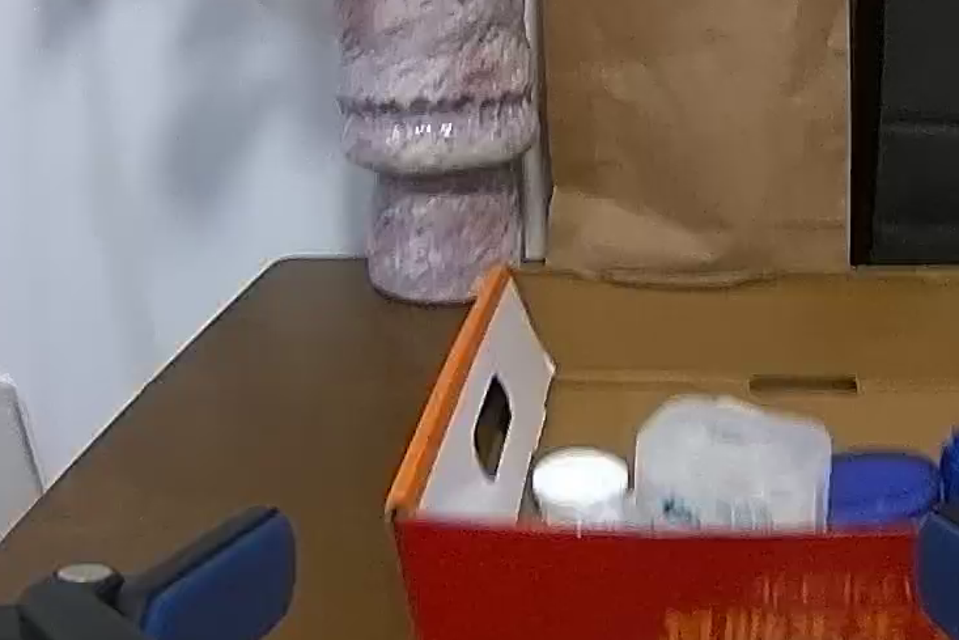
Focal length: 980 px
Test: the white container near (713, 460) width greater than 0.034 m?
Yes
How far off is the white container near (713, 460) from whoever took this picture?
The white container near (713, 460) sits about 0.32 m away.
